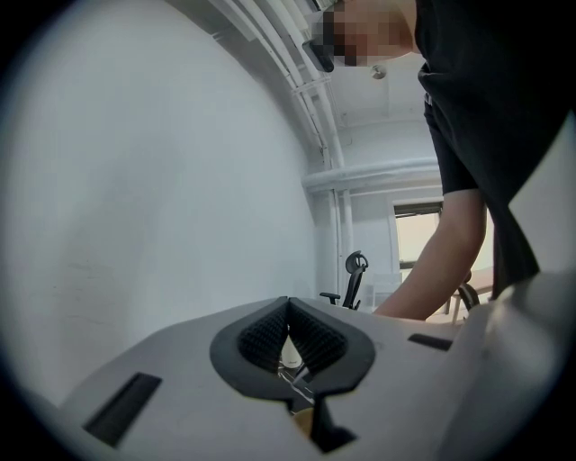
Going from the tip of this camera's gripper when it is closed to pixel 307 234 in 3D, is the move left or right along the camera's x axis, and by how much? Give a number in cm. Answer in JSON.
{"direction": "right", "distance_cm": 23.9}

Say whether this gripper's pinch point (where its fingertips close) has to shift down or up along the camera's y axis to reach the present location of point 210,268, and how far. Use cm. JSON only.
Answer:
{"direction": "down", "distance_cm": 11.4}

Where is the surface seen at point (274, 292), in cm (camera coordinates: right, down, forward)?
(-10.5, 46.1, 96.9)

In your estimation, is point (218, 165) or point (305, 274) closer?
point (218, 165)

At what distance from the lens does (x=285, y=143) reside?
1355 millimetres

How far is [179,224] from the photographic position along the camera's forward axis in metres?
0.439

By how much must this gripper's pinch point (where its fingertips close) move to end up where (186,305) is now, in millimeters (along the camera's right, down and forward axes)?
(-406, 240, 311)

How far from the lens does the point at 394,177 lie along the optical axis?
1360mm

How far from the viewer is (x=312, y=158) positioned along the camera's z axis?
2.034 m

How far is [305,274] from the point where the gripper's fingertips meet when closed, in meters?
1.536

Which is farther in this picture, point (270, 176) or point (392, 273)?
point (392, 273)

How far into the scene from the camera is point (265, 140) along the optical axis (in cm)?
100.8

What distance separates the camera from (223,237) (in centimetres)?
63.1

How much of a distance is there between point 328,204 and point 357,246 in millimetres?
747

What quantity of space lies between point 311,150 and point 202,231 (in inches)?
86.06

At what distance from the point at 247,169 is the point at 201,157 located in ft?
1.060

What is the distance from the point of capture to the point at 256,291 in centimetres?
80.0

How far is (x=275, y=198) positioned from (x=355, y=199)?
1.317m

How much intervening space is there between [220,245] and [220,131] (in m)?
0.626

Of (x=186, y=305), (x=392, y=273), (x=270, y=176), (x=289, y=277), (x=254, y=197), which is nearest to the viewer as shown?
(x=186, y=305)

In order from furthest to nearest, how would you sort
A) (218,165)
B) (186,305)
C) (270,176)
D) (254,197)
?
1. (270,176)
2. (254,197)
3. (218,165)
4. (186,305)

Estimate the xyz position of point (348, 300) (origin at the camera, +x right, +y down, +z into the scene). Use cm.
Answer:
(46.7, 53.3, 92.9)

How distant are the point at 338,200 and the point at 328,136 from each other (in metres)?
0.963

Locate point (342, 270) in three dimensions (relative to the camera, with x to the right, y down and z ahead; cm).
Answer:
(70.8, 51.4, 166.2)

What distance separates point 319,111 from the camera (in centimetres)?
143.7

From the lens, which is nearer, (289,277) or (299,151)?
(289,277)

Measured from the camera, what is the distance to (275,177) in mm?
1129
